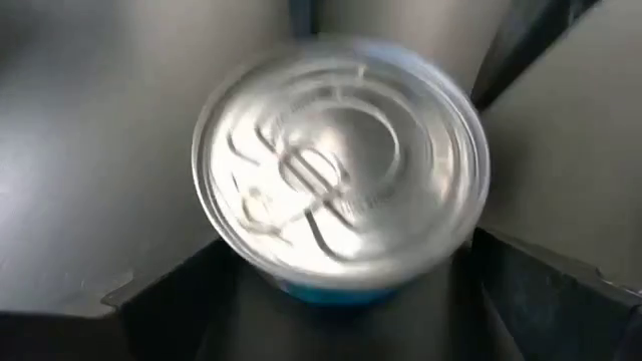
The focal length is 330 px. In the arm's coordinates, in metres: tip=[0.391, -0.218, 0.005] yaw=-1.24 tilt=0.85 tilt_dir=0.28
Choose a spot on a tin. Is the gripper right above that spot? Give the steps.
Tin: pixel (341, 164)
Going straight down, the gripper lands at: (353, 240)
Gap right in the image ≈ -0.006 m
Gap up in the image ≈ 0.010 m
Image right, in the arm's axes = (cos(yaw), sin(yaw)) = (cos(-1.24), sin(-1.24)) = (0.325, -0.946)
Image up, in the arm's axes = (-sin(yaw), cos(yaw)) = (0.946, 0.325)
Move = gap right · image right + gap up · image up = -0.006 · (0.325, -0.946) + 0.010 · (0.946, 0.325) = (0.008, 0.009) m
New position = tip + move = (0.391, -0.218) + (0.008, 0.009) = (0.399, -0.209) m
Distance to move = √(0.008² + 0.009²) = 0.012 m
Lined up (within 0.02 m)? 0.012 < 0.02, so yes
